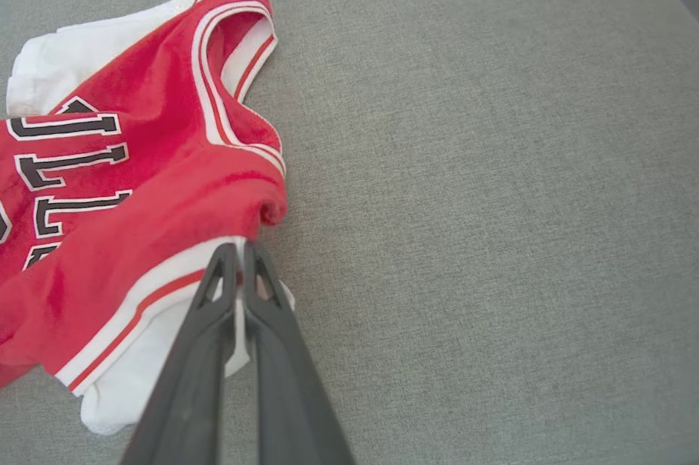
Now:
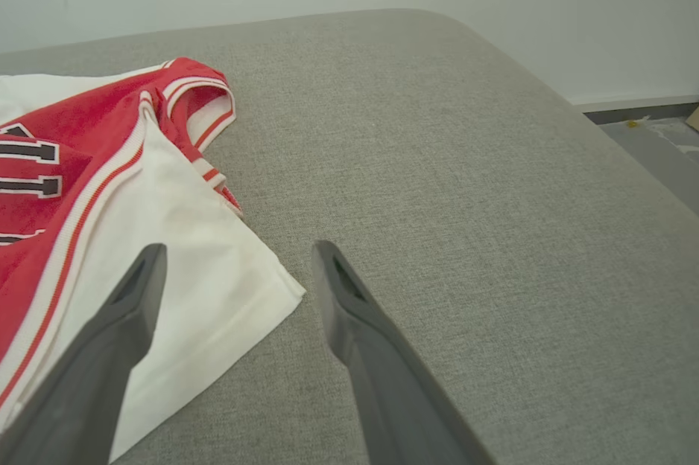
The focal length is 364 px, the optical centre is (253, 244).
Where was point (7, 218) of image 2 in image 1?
[90, 184]
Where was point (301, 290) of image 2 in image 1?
[350, 243]
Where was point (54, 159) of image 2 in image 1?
[115, 129]
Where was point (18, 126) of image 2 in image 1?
[76, 100]
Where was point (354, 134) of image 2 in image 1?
[407, 63]
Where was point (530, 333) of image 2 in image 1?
[560, 277]
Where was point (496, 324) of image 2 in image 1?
[529, 268]
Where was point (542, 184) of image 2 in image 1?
[608, 114]
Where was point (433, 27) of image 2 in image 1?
out of view
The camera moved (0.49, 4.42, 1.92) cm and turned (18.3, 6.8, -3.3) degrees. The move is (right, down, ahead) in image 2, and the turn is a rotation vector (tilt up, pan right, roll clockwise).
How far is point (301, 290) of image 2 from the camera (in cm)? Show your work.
In image 1: (350, 243)
Lens distortion: small
Corrected for the turn = (350, 243) rotated by (-18.3, -6.8, 3.3) degrees = (305, 367)
Disparity in y = 367 - 290 = 77 px
Pixels from centre = 367 - 244 = 123 px
Depth = (focal length * move down - pixels from centre * move ahead) / disparity = (364 * 4.42 - 123 * 1.92) / 77 = (1608.88 - 236.16) / 77 = 1372.72 / 77 = 17.8 cm
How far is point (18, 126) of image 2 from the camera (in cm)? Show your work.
In image 1: (76, 100)
Lens distortion: small
Corrected for the turn = (76, 100) rotated by (-18.3, -6.8, 3.3) degrees = (41, 207)
Disparity in y = 207 - 126 = 81 px
Pixels from centre = 207 - 244 = -37 px
Depth = (focal length * move down - pixels from centre * move ahead) / disparity = (364 * 4.42 - (-37) * 1.92) / 81 = (1608.88 - (-71.04)) / 81 = 1679.92 / 81 = 20.7 cm
